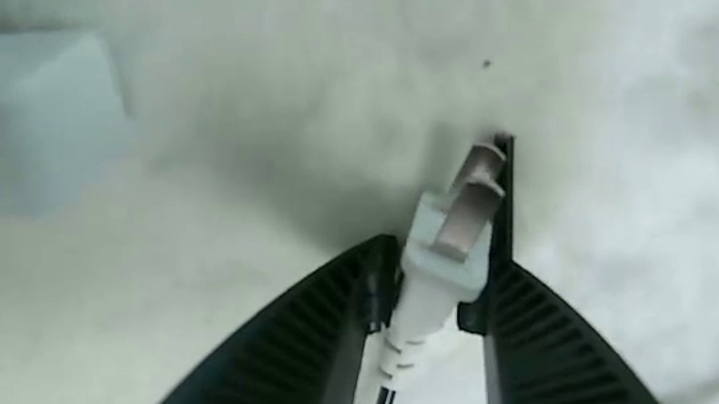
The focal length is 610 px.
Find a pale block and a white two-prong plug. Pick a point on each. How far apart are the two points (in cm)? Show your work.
Pale block: pixel (59, 115), depth ≈ 11.0 cm
White two-prong plug: pixel (444, 238), depth ≈ 11.4 cm
Difference across the image ≈ 7.4 cm
Depth difference = 11.4 - 11.0 = 0.4 cm
Straight-line distance = sqrt(difference across the image^2 + depth difference^2) = sqrt(7.4^2 + 0.4^2) = 7.4 cm
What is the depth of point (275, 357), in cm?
9.6
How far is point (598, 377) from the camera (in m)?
0.093
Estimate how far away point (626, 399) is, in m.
0.089
